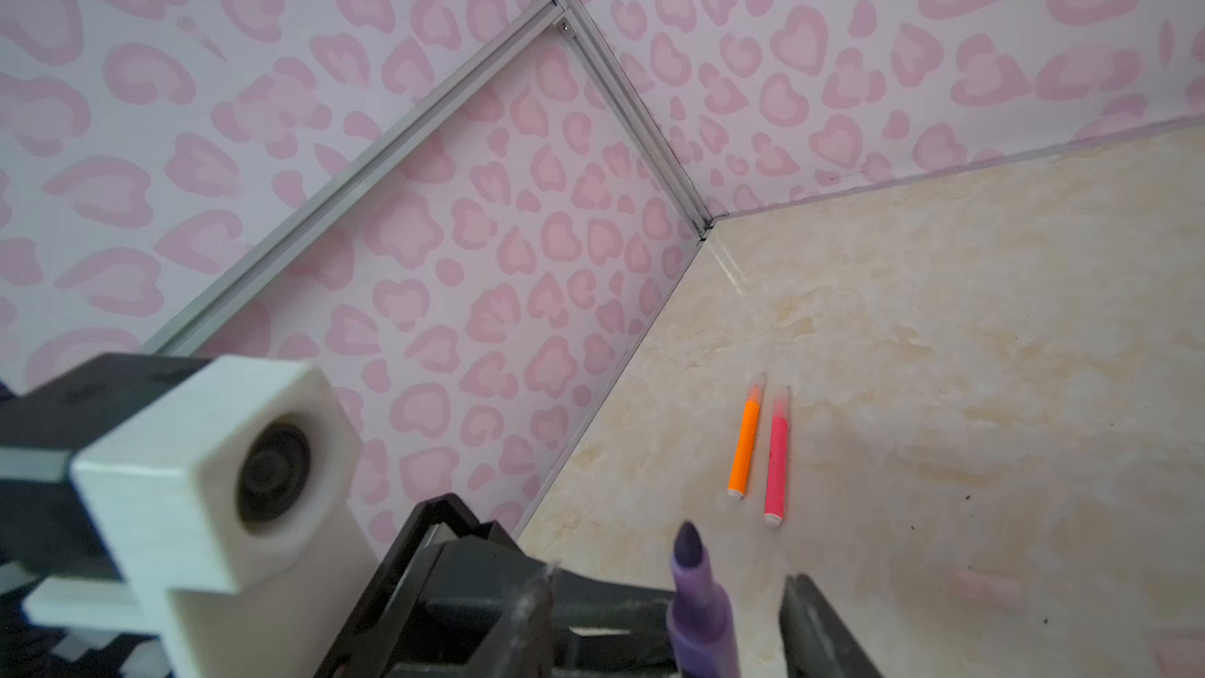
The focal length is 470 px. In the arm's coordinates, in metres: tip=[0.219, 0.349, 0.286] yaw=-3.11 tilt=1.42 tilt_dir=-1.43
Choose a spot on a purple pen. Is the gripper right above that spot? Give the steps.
Purple pen: at (701, 632)
Going straight down, the gripper lands at: (680, 619)
Error right in the image ≈ 0.003 m
Error up in the image ≈ -0.002 m
Image right, in the arm's axes = (cos(yaw), sin(yaw)) = (cos(-3.11), sin(-3.11)) = (-1.000, -0.032)
Image up, in the arm's axes = (-sin(yaw), cos(yaw)) = (0.032, -1.000)
Move = error right · image right + error up · image up = 0.003 · (-1.000, -0.032) + (-0.002) · (0.032, -1.000) = (-0.003, 0.002) m
Goal = tip + move = (0.219, 0.349) + (-0.003, 0.002) = (0.216, 0.351) m
Distance to move = √((-0.003)² + 0.002²) = 0.004 m
Lined up (within 0.02 m)? 0.004 < 0.02, so yes
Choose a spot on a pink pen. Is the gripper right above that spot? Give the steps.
Pink pen: at (776, 483)
Going straight down, the gripper lands at: (680, 619)
Error right in the image ≈ -0.060 m (as if seen from straight overhead; perspective puts the point's pixel right of the landing spot)
Error up in the image ≈ 0.209 m
Image right, in the arm's axes = (cos(yaw), sin(yaw)) = (cos(-3.11), sin(-3.11)) = (-1.000, -0.032)
Image up, in the arm's axes = (-sin(yaw), cos(yaw)) = (0.032, -1.000)
Move = error right · image right + error up · image up = -0.060 · (-1.000, -0.032) + 0.209 · (0.032, -1.000) = (0.067, -0.207) m
Goal = tip + move = (0.219, 0.349) + (0.067, -0.207) = (0.286, 0.142) m
Distance to move = √(0.067² + (-0.207)²) = 0.218 m
Lined up (within 0.02 m)? 0.218 ≥ 0.02, so no
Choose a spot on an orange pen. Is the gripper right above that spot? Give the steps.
Orange pen: at (758, 381)
Going straight down, the gripper lands at: (680, 619)
Error right in the image ≈ -0.057 m (as if seen from straight overhead; perspective puts the point's pixel right of the landing spot)
Error up in the image ≈ 0.336 m
Image right, in the arm's axes = (cos(yaw), sin(yaw)) = (cos(-3.11), sin(-3.11)) = (-1.000, -0.032)
Image up, in the arm's axes = (-sin(yaw), cos(yaw)) = (0.032, -1.000)
Move = error right · image right + error up · image up = -0.057 · (-1.000, -0.032) + 0.336 · (0.032, -1.000) = (0.068, -0.334) m
Goal = tip + move = (0.219, 0.349) + (0.068, -0.334) = (0.287, 0.015) m
Distance to move = √(0.068² + (-0.334)²) = 0.341 m
Lined up (within 0.02 m)? 0.341 ≥ 0.02, so no
